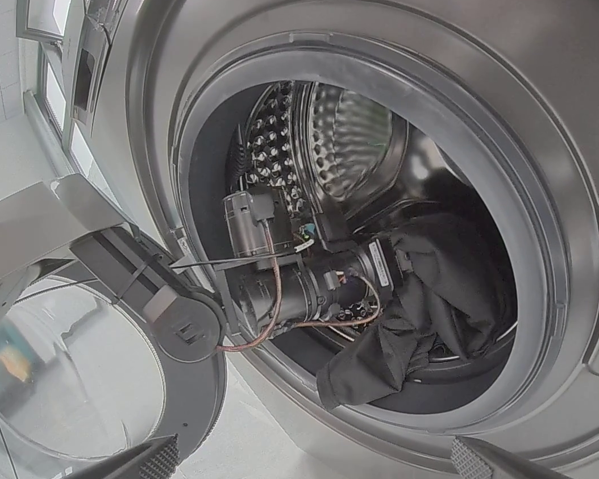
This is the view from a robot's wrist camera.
<question>Please give distance of the spot at pixel <424, 104> from the spot at pixel <375, 36>. In m, please. Return JSON.</question>
<answer>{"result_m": 0.035}</answer>
<question>I need to know: is the spot at pixel <220, 163> over 0.2 m from the camera? Return JSON.</question>
<answer>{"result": true}</answer>
<question>Along the viewing direction, how far away is the spot at pixel <386, 84>? In m, please. Return JSON.</question>
<answer>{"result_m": 0.113}</answer>
<question>Need depth of the spot at pixel <518, 218> from the camera. In m, please. Return JSON.</question>
<answer>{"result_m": 0.102}</answer>
<question>which is deeper the spot at pixel <566, 427> or the spot at pixel <518, 172>
Return JSON.</question>
<answer>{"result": "spot at pixel <566, 427>"}</answer>
